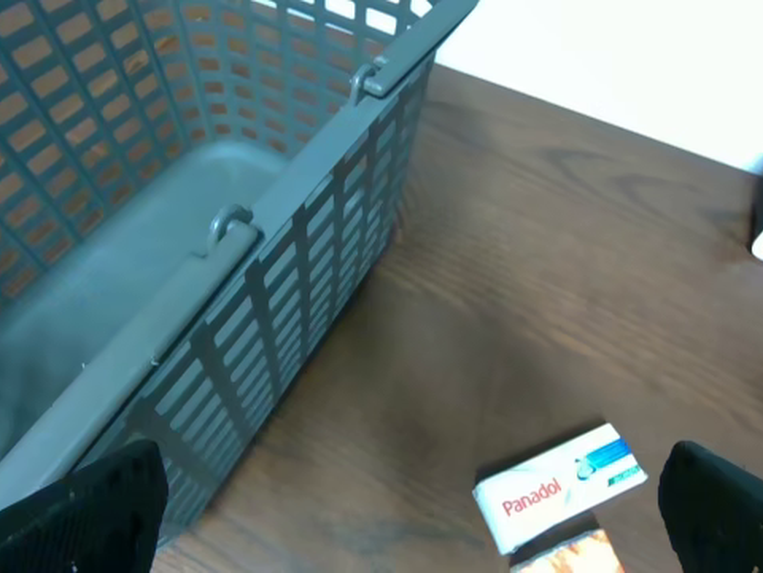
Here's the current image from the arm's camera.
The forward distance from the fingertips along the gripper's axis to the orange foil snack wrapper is 18.0 cm.
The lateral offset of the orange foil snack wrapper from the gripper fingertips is 12.7 cm to the right.
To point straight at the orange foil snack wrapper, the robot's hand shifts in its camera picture down.
